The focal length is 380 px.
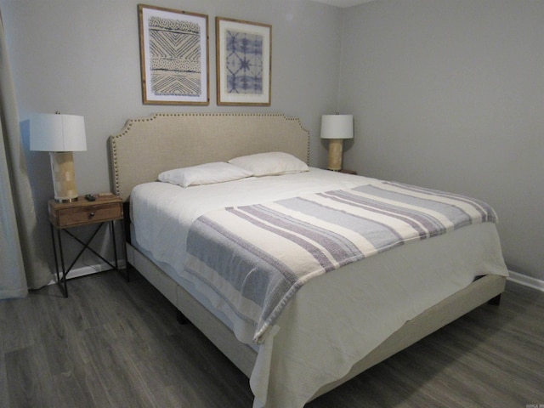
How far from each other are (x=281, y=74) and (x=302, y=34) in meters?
0.47

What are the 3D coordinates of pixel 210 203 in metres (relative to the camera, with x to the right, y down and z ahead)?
(-0.36, 0.00, 2.21)

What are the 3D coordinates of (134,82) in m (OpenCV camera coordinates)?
(-1.07, -0.94, 2.93)

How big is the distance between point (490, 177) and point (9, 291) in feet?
12.0

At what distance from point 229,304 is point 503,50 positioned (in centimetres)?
279

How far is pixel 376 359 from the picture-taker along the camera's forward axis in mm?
1750

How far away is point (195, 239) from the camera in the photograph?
6.31ft

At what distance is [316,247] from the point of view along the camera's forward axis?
61.4 inches

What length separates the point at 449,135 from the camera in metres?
3.29

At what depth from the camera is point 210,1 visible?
10.3 ft

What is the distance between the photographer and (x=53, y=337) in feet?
7.00

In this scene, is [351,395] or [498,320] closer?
[351,395]

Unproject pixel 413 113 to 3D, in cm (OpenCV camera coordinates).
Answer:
(134, -86, 356)

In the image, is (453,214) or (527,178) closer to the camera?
(453,214)

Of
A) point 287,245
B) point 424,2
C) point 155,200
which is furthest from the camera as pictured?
point 424,2

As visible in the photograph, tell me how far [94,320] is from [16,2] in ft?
6.80

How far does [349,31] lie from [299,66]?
0.73 m

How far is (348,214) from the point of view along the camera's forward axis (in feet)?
6.68

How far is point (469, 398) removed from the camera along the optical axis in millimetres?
1729

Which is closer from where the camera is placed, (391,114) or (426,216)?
(426,216)

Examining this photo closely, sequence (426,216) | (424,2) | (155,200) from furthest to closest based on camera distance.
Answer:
1. (424,2)
2. (155,200)
3. (426,216)

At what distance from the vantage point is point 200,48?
3174 mm

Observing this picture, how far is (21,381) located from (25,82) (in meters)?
1.86
